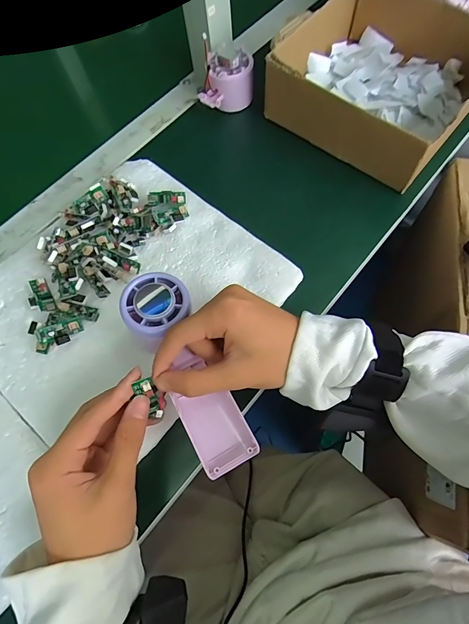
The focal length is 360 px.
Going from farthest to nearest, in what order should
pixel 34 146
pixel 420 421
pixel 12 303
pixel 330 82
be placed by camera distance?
pixel 34 146 > pixel 330 82 > pixel 12 303 > pixel 420 421

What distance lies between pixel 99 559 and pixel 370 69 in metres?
0.561

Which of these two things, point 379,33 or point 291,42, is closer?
point 291,42

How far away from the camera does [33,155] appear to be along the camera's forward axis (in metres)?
0.895

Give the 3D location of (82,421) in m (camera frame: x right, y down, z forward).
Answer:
(-0.106, 0.077, 0.257)

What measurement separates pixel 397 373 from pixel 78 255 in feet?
1.003

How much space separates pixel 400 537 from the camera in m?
0.351

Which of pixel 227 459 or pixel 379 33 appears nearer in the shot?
pixel 227 459

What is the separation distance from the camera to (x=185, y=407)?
0.939 feet

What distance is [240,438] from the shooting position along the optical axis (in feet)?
0.910

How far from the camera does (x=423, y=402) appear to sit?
0.278 metres

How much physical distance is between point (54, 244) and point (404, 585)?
0.455 metres

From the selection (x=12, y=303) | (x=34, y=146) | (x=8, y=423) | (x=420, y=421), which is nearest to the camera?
(x=420, y=421)

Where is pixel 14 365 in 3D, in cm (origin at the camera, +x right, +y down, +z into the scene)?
(-20.0, 5.0, 33.8)

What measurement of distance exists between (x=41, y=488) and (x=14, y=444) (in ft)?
0.314

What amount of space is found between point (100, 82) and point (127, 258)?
62.8 cm

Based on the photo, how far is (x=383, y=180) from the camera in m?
0.396

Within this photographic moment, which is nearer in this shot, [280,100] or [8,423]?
[8,423]

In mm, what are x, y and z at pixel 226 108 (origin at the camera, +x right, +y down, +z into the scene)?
(-10, -253, 455)

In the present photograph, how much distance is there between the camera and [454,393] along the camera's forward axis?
26.5cm

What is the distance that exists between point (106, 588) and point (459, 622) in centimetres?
22.6

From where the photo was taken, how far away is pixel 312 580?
0.330 m

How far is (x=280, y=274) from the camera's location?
35.8cm
